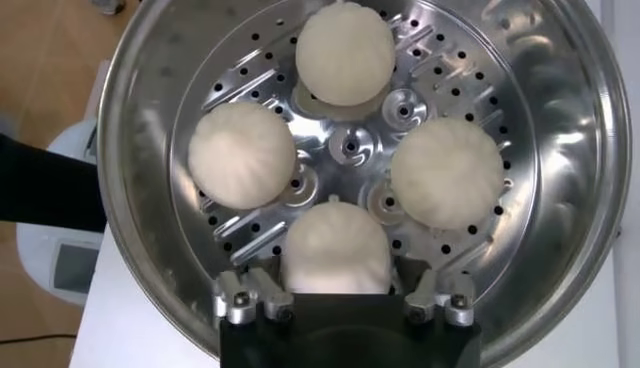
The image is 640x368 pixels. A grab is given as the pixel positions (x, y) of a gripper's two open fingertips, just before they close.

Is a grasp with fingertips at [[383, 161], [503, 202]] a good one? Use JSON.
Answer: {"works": true}

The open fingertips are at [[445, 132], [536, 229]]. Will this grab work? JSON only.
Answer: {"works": false, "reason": "finger_hits_object"}

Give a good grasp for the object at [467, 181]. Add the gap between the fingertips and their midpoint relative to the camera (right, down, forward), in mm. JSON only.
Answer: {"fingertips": [[403, 125], [486, 228]], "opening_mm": 90, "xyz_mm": [83, -7, 227]}

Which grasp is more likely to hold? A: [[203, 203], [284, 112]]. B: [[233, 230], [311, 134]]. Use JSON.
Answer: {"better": "A", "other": "slips"}

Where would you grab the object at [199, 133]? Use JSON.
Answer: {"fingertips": [[204, 205], [286, 112]]}

